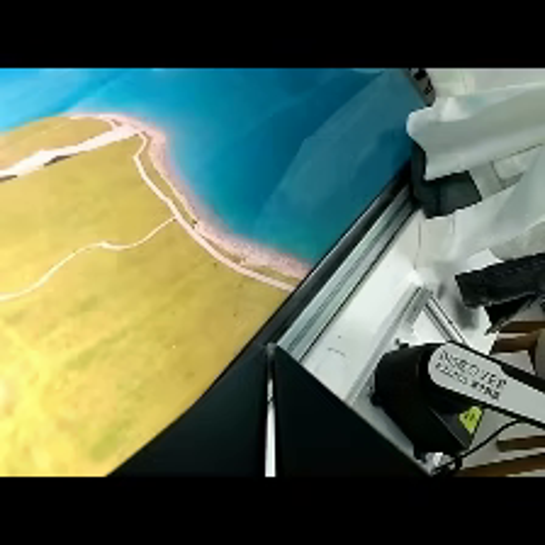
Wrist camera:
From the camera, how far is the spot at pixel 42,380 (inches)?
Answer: 21.1 inches.
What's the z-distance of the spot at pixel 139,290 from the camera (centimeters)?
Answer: 62.0 centimeters.
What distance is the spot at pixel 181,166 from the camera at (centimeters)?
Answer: 69.4 centimeters.
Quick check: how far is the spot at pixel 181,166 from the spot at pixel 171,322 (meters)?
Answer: 0.190 meters.
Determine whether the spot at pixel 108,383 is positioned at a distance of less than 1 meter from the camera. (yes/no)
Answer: Yes.
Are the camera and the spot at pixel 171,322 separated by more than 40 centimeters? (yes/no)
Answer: Yes.
